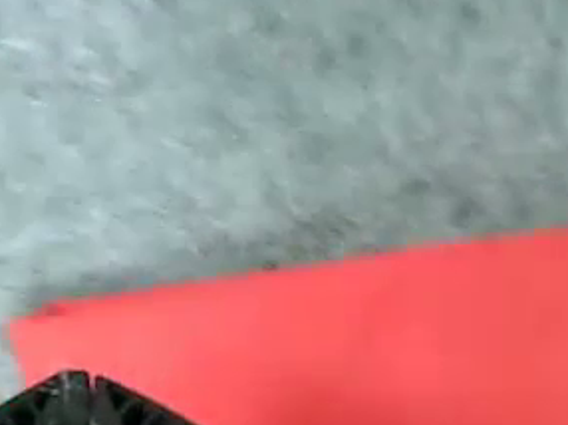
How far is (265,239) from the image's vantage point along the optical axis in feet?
0.704

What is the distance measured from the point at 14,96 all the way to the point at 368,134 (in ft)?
0.270

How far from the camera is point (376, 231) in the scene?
0.220m

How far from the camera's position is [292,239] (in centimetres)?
21.6

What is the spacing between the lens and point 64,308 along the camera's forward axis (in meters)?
0.203

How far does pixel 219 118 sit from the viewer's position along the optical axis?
0.688 ft

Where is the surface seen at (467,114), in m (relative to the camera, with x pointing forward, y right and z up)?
(0.221, 0.042, 0.023)

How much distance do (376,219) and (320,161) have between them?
0.75 inches

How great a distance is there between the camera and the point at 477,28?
0.219 m

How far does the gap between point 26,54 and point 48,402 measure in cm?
10.6

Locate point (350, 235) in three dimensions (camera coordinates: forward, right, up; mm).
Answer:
(219, 15, -5)

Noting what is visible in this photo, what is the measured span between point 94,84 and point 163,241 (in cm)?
4.0

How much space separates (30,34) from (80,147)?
2.8 cm

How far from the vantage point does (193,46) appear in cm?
20.7

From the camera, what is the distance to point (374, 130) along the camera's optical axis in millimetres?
218

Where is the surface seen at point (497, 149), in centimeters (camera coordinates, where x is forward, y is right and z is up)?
(22.3, 4.9, 1.4)

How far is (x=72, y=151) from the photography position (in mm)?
203
